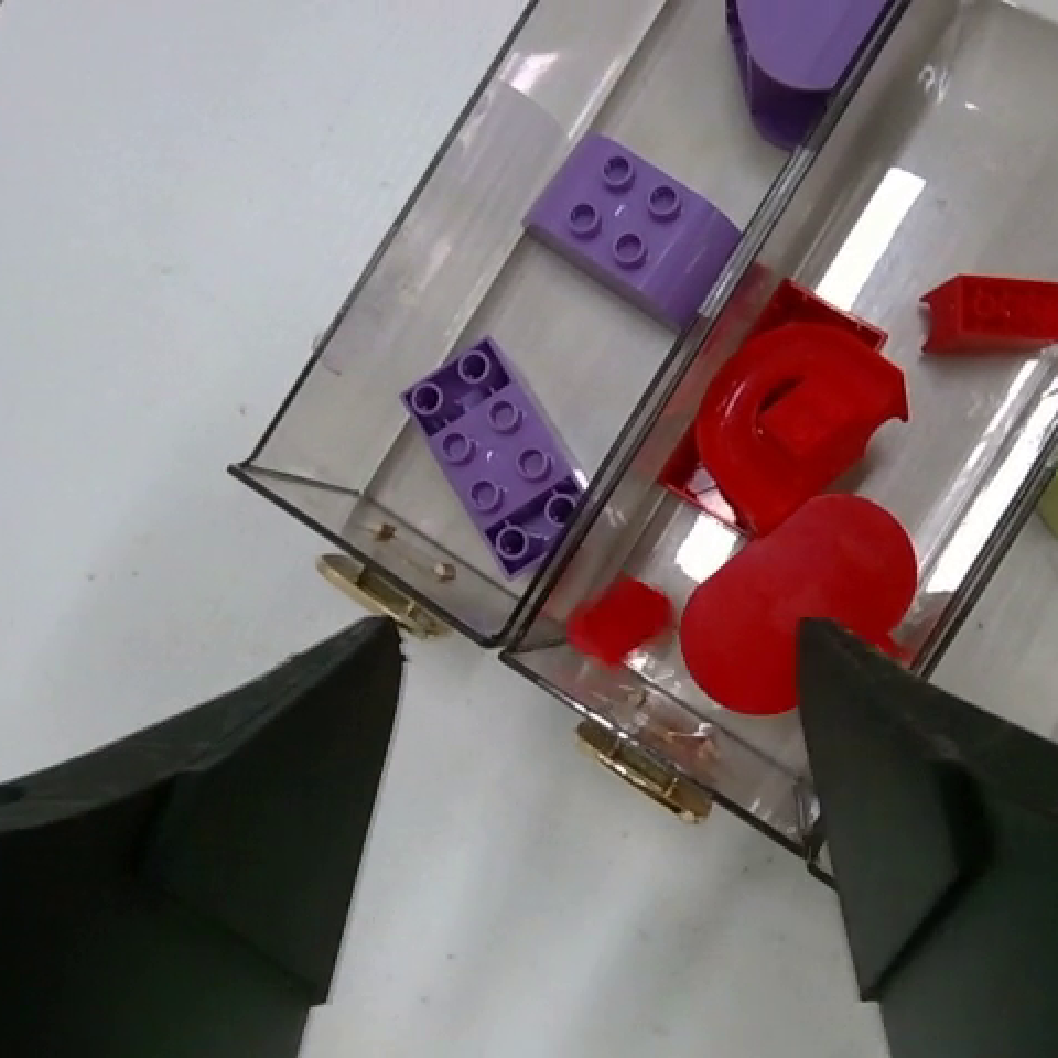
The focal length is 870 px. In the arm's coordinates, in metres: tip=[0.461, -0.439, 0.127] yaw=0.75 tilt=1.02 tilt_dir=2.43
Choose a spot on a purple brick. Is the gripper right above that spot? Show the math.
Purple brick: at (805, 54)
Where the gripper would land: (665, 640)
Offset right in the image: about 0.043 m
Offset up in the image: about 0.149 m
Image right, in the arm's axes = (cos(yaw), sin(yaw)) = (cos(0.75), sin(0.75)) = (0.732, 0.682)
Image up, in the arm's axes = (-sin(yaw), cos(yaw)) = (-0.682, 0.732)
Move = offset right * image right + offset up * image up = 0.043 * (0.732, 0.682) + 0.149 * (-0.682, 0.732) = (-0.070, 0.138) m
Target = tip + move = (0.461, -0.439) + (-0.070, 0.138) = (0.391, -0.301) m
Length of the move = sqrt((-0.070)^2 + 0.138^2) = 0.155 m
Lined up (within 0.02 m)? 0.155 >= 0.02, so no
